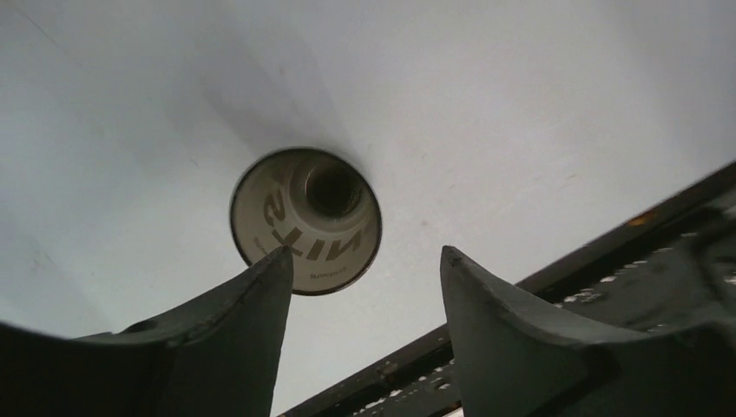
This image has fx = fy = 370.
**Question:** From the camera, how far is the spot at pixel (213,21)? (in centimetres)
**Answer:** 27.7

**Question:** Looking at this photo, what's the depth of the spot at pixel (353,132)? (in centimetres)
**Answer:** 29.0

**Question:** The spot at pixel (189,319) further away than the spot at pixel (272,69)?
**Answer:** no

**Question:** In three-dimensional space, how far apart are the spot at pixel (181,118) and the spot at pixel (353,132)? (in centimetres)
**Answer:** 13.9

